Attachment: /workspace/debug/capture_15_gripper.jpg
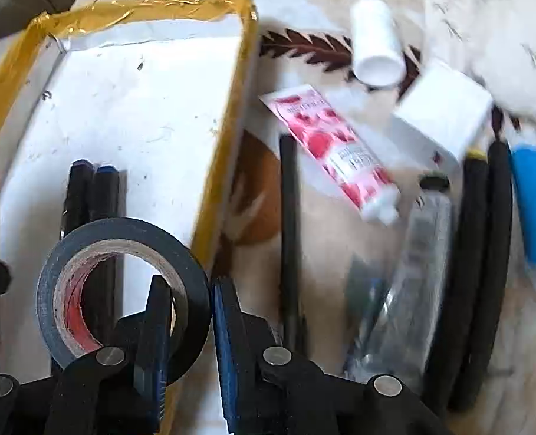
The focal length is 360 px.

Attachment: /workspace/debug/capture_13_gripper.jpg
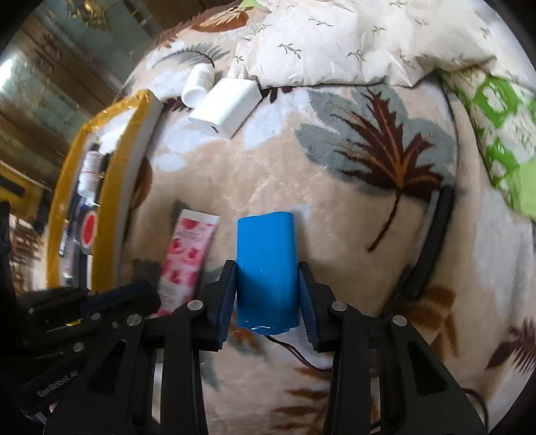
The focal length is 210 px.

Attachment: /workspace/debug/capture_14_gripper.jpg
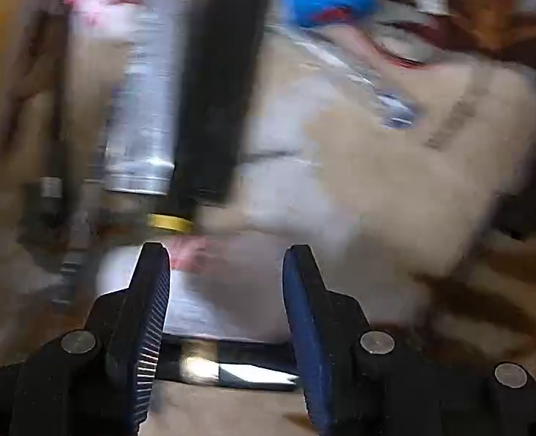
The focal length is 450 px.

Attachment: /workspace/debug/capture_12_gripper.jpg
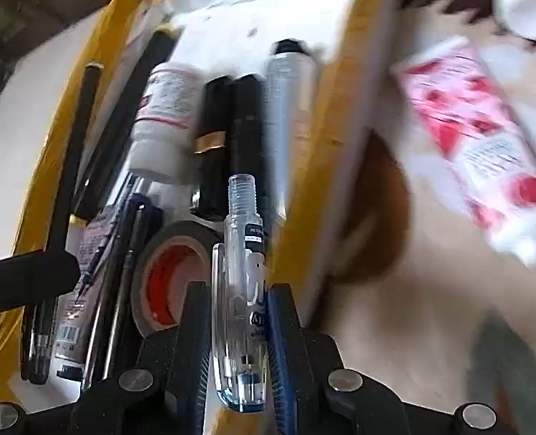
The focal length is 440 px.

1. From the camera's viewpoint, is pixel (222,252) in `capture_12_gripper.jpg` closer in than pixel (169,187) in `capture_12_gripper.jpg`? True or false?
true
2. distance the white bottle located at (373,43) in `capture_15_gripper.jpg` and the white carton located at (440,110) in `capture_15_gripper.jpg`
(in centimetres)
around 5.6 cm
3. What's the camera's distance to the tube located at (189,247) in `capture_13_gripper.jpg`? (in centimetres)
around 14.6 cm
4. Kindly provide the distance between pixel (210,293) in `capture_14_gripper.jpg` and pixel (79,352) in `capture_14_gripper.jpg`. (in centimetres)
around 9.3 cm
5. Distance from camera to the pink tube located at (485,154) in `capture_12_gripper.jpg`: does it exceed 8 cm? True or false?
true
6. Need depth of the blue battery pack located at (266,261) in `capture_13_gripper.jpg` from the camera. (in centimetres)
around 11.0 cm
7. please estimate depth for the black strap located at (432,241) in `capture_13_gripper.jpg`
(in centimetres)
around 9.8 cm
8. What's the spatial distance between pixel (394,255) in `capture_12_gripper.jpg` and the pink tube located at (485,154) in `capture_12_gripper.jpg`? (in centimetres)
around 5.0 cm
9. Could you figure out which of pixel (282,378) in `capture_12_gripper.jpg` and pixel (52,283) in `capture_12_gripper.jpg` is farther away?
pixel (52,283) in `capture_12_gripper.jpg`
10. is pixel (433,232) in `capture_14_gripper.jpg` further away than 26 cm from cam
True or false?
false
